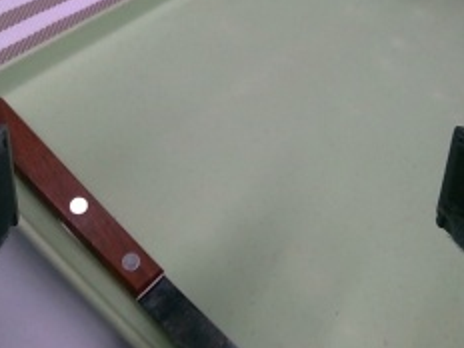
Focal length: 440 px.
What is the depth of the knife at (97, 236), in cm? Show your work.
Actual span ≈ 1.4 cm
Edges: (86, 247), (115, 220)
Apparent span = √((115 - 86)² + (247 - 220)²) = 40 px
Depth = focal length × actual span / apparent span = 440 × 1.4 / 40 = 15.4 cm
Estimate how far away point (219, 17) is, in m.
0.255
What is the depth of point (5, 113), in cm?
17.9
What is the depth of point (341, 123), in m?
0.217
